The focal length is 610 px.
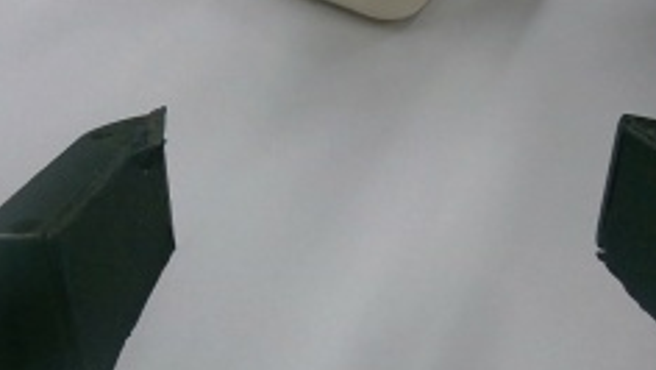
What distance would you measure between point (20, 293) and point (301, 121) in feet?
0.653

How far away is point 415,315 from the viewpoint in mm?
207

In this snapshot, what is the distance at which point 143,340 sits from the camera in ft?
0.642

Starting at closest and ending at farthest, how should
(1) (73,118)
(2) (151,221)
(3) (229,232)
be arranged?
1. (2) (151,221)
2. (3) (229,232)
3. (1) (73,118)

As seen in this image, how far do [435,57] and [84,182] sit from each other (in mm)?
244

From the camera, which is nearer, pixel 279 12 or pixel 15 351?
pixel 15 351

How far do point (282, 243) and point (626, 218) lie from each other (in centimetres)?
14.6

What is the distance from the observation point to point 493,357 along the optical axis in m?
0.198

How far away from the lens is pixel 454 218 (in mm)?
235

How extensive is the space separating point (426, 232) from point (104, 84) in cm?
15.7

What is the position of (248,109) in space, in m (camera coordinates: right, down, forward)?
(-0.035, -0.033, 0.268)

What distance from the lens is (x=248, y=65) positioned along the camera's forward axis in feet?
0.942

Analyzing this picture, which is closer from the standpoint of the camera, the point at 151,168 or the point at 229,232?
the point at 151,168

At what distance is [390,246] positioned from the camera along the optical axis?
225 millimetres

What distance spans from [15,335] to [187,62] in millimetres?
228

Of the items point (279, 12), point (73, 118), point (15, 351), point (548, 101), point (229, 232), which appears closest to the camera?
point (15, 351)

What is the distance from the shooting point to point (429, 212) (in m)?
0.237

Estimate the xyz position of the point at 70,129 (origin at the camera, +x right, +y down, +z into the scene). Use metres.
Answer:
(-0.107, -0.023, 0.254)

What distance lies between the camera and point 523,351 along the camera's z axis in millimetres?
200

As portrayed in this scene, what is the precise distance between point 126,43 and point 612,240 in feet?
0.837

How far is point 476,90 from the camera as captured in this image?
286mm

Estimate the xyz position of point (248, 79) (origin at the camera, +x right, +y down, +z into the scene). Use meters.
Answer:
(-0.037, -0.049, 0.281)

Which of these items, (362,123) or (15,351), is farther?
(362,123)
